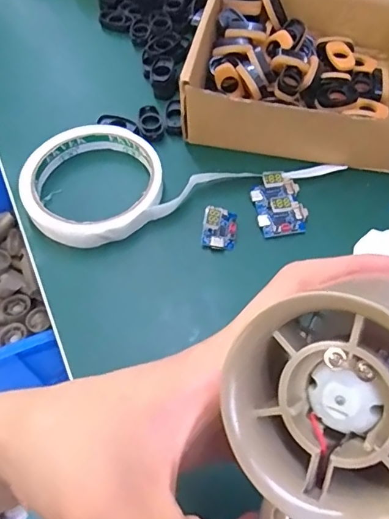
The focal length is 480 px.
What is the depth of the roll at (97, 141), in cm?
32.5
